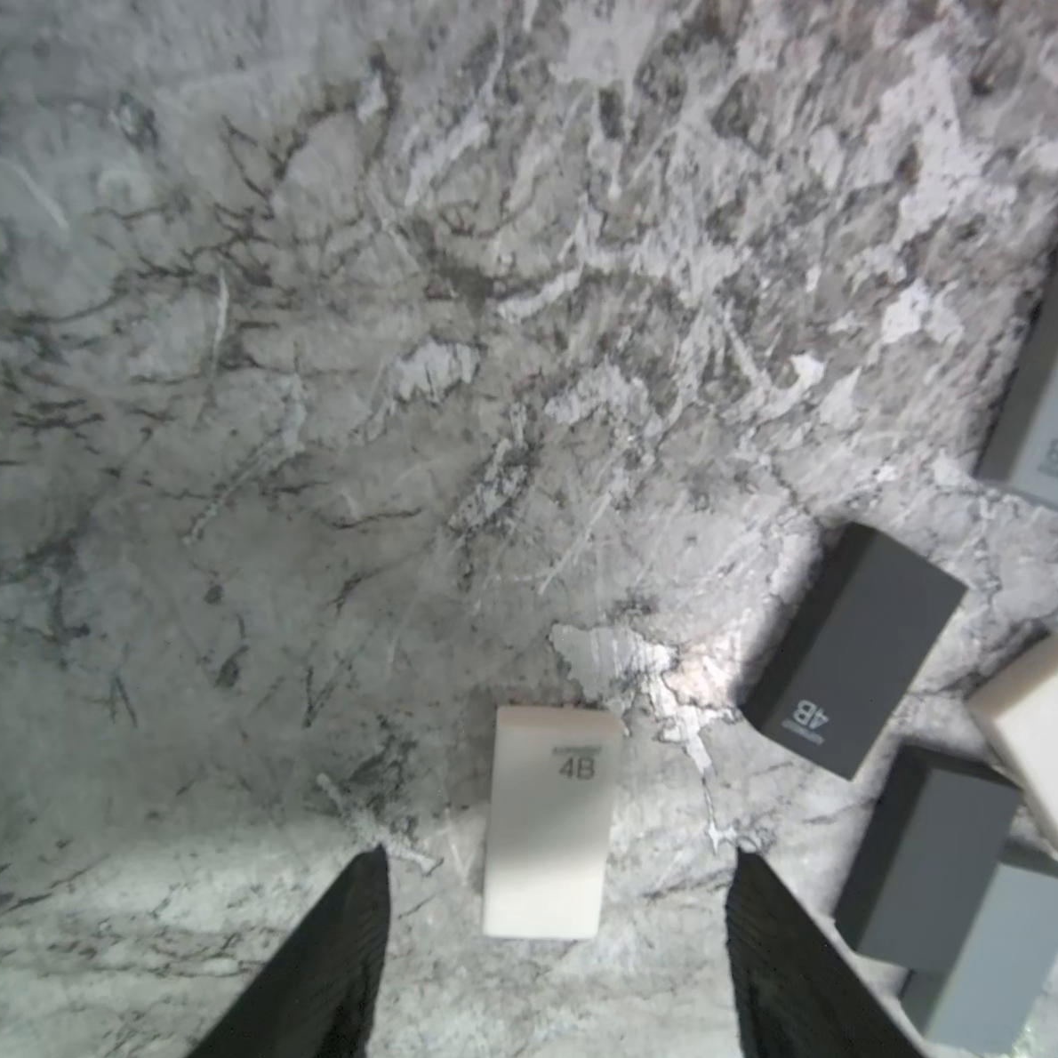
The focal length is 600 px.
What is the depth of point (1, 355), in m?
0.103
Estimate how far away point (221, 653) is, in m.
0.115
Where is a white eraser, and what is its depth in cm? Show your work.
Position in the image: (548, 822)
Edges: (541, 939), (562, 707)
Apparent size = sqrt((562 - 541)**2 + (939 - 707)**2) = 233 px
Real size ~ 4.6 cm
Distance from the camera = focal length * real size / apparent size = 600 * 4.6 / 233 = 11.8 cm
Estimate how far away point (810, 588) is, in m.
0.124
